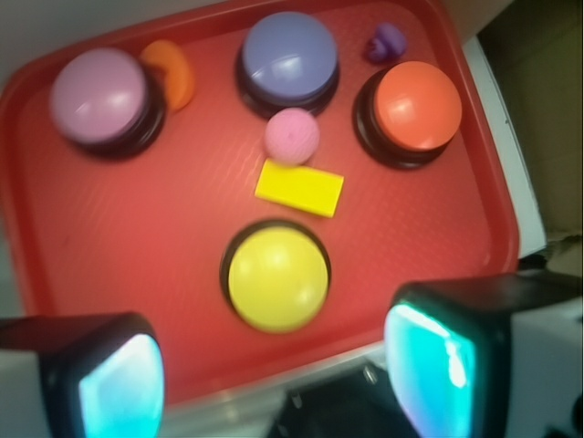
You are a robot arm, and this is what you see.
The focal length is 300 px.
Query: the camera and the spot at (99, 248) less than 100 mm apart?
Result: nope
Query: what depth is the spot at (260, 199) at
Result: approximately 248 mm
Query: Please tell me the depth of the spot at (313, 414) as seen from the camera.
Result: approximately 215 mm
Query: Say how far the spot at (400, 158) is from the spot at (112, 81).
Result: approximately 231 mm
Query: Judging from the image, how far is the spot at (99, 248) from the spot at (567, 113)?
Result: approximately 414 mm
